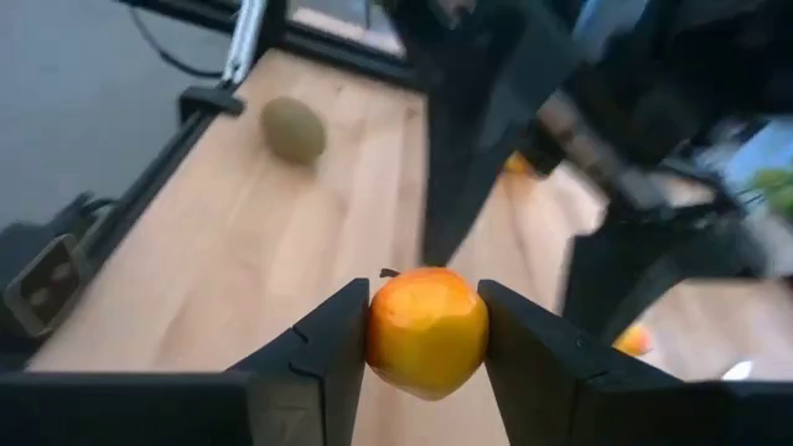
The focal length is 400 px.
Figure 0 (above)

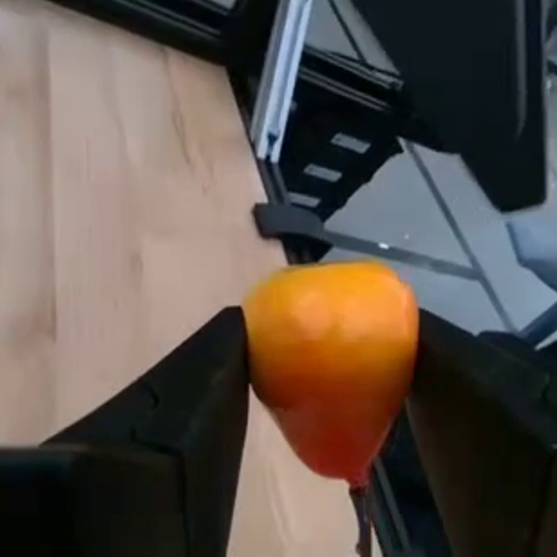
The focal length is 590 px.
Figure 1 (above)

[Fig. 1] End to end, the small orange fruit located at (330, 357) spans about 0.04 metres.
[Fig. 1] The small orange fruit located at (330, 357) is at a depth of 0.09 metres.
